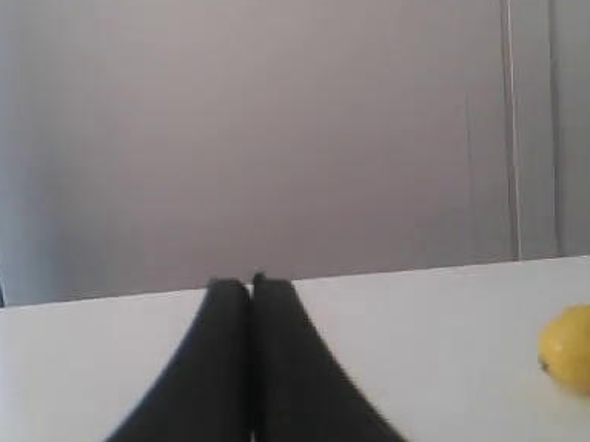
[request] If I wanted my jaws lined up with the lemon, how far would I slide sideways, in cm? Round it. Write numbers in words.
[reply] Twenty-two centimetres to the right.
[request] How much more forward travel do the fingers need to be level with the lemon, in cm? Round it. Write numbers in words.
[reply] Thirty-one centimetres.
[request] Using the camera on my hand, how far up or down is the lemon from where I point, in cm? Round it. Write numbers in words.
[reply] Twenty-three centimetres down.
